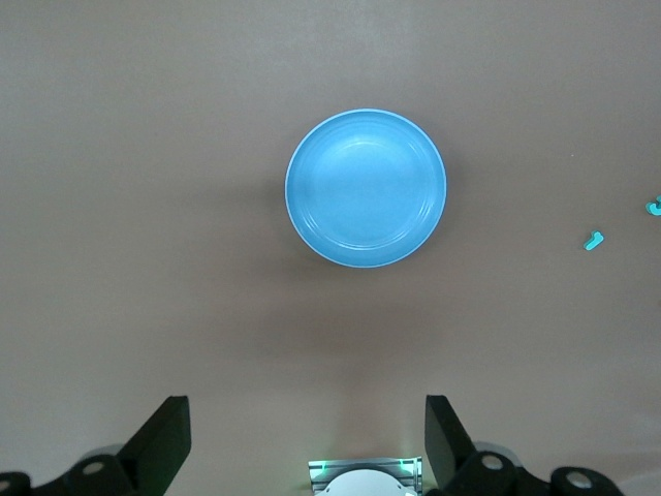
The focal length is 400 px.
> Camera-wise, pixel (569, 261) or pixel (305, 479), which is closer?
pixel (569, 261)
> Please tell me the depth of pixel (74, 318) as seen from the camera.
~58.5 centimeters
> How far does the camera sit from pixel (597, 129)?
~48.5 centimeters
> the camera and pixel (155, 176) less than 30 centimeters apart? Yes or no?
no
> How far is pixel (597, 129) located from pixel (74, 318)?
~75.3 centimeters
